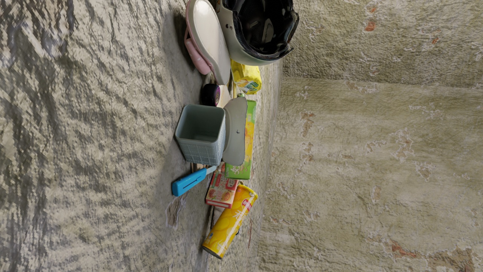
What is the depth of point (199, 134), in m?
0.701
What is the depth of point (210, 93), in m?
0.834
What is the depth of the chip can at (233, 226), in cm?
101.6
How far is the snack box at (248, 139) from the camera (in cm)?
96.9
